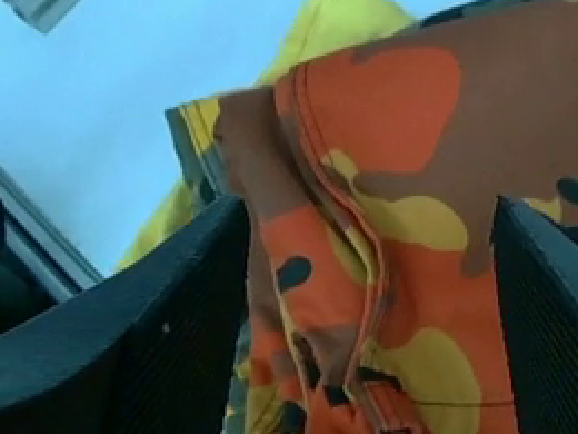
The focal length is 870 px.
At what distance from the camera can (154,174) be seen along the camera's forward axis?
0.65 meters

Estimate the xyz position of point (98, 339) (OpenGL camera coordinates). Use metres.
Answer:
(-0.018, -0.012, -0.089)

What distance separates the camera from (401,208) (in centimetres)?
40.8

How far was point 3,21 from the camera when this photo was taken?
0.79 m

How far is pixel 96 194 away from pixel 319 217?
297 mm

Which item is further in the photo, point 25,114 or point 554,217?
point 25,114

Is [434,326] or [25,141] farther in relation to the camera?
[25,141]

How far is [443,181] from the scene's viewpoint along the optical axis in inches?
15.54

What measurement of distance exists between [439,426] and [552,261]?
29.7 cm

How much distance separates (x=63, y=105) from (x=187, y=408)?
25.19 inches

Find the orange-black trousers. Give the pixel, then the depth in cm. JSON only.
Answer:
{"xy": [436, 154], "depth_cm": 39.4}

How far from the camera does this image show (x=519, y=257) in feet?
0.40

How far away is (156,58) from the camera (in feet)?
2.31

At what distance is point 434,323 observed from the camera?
41.2 cm

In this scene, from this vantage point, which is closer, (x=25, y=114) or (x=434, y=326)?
(x=434, y=326)

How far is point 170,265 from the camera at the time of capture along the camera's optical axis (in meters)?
0.11

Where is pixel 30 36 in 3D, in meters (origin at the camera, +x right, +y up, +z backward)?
(-0.223, 0.157, -0.765)

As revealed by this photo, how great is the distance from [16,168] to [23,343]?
2.104ft
